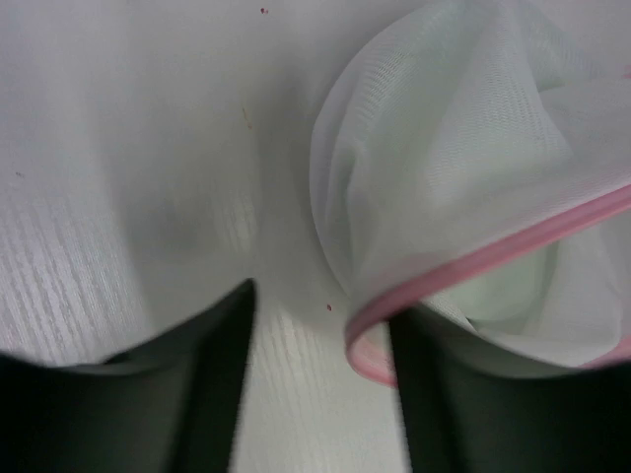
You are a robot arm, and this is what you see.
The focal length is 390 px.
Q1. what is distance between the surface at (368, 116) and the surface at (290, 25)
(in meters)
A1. Approximately 0.055 meters.

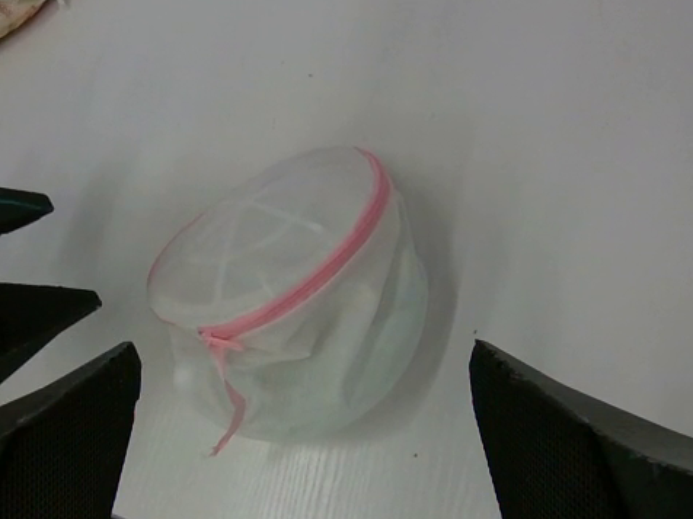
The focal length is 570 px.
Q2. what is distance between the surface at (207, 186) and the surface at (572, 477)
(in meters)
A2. Approximately 0.380 meters.

